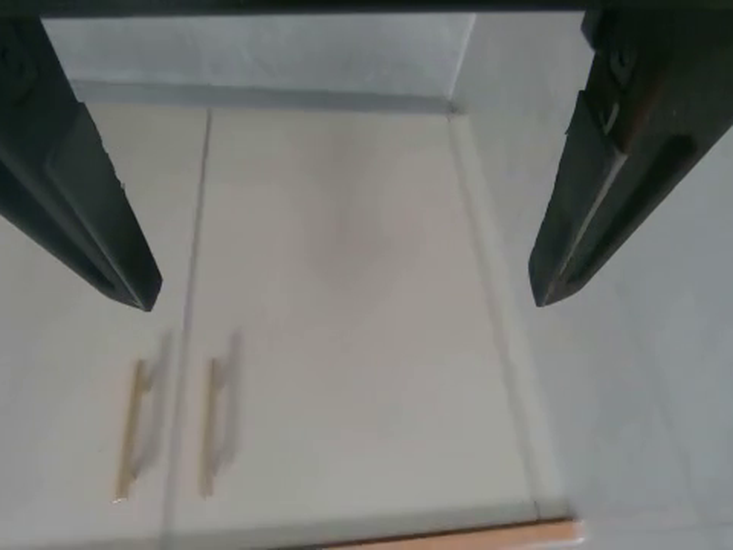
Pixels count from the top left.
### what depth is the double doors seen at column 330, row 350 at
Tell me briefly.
The double doors seen at column 330, row 350 sits about 0.629 m away.

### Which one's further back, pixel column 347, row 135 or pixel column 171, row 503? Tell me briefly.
That would be pixel column 347, row 135.

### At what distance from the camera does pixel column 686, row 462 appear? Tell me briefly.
The camera is 0.421 m from pixel column 686, row 462.

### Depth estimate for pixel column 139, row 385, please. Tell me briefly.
Depth: 0.565 m.

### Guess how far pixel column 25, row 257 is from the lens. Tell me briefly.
About 0.654 m from the camera.

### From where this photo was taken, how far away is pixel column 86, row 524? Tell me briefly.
Roughly 0.514 m from the viewpoint.

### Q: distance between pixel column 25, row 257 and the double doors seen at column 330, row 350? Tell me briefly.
Somewhere around 0.421 m.

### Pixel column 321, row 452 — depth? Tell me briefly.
Around 0.569 m.

